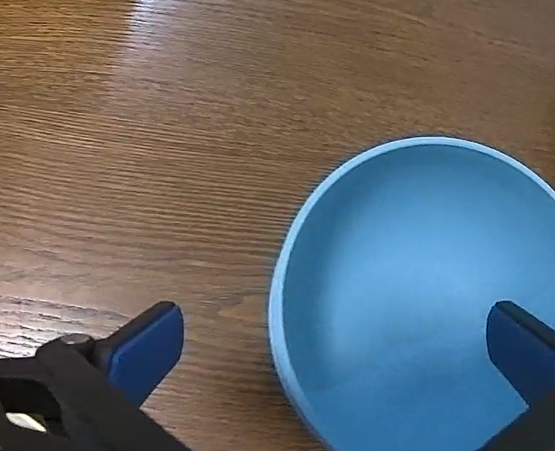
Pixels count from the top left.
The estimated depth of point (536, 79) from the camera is 362mm.
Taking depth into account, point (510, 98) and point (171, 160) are 235mm apart.
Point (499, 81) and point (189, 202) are 231mm apart.
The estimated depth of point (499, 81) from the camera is 357mm.
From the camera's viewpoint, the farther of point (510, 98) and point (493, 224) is point (510, 98).
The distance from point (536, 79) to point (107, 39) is 306mm.
